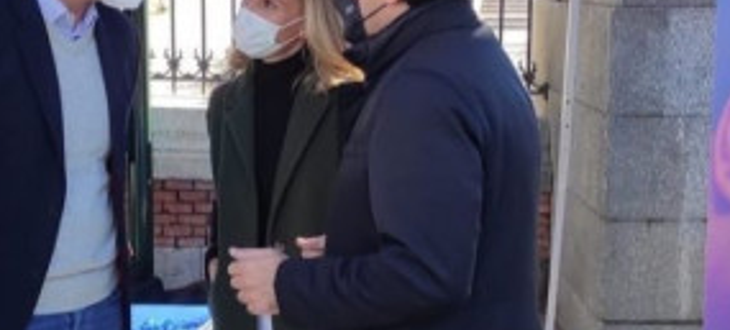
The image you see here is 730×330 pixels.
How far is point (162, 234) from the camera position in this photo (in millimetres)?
6446

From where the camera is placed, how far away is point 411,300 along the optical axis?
6.64 feet

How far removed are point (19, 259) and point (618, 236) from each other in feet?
10.3

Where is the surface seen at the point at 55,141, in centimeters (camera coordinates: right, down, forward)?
(-62, -5, 255)

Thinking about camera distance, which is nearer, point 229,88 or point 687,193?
point 229,88

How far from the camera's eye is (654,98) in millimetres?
5042

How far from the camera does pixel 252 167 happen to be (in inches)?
106

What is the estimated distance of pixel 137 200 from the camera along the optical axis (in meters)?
5.37

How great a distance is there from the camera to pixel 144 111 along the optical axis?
5.41 metres

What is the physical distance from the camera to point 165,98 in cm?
655

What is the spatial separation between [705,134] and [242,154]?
287 centimetres

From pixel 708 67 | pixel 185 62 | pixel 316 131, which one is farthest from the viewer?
pixel 185 62

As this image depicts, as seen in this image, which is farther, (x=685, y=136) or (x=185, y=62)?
(x=185, y=62)

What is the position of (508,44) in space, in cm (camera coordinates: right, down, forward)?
(89, -75, 777)

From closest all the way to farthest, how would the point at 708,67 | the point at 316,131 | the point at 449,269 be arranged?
the point at 449,269, the point at 316,131, the point at 708,67

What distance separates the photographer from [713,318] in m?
2.03

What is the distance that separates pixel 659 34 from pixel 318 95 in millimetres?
2829

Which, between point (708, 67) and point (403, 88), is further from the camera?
point (708, 67)

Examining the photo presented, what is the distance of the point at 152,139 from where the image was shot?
6.28m

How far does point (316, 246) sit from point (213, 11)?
797 centimetres

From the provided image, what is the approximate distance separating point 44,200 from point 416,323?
0.88 meters

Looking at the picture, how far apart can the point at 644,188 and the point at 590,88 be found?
1.77 feet

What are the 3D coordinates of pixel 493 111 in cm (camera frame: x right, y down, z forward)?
(22, -9, 210)
